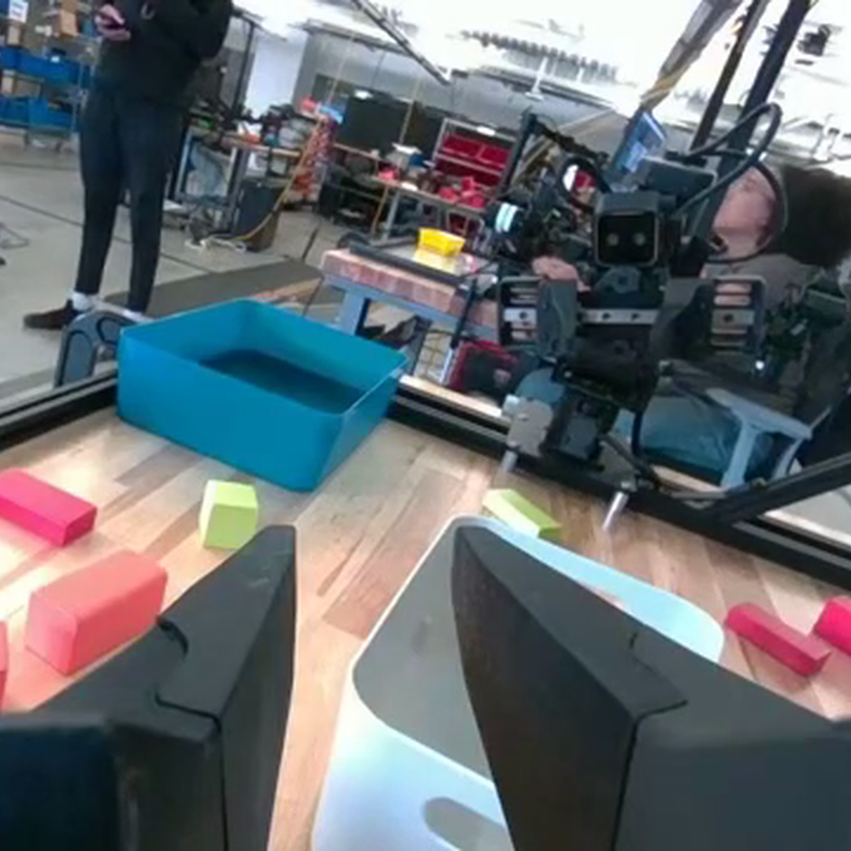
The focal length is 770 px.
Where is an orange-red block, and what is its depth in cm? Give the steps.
Position in the image: (93, 611)
Edge pixels: (26, 646), (166, 576)
Size in pixels = sqrt((166 - 26)^2 + (646 - 576)^2) = 157 px
Physical size ≈ 7.0 cm
Depth = focal length * physical size / size in pixels = 770 * 7.0 / 157 = 34.3 cm
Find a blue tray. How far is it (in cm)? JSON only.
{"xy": [256, 410], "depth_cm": 55.1}
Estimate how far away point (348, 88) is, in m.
4.415
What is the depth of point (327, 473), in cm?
58.8
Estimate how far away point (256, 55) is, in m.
4.531
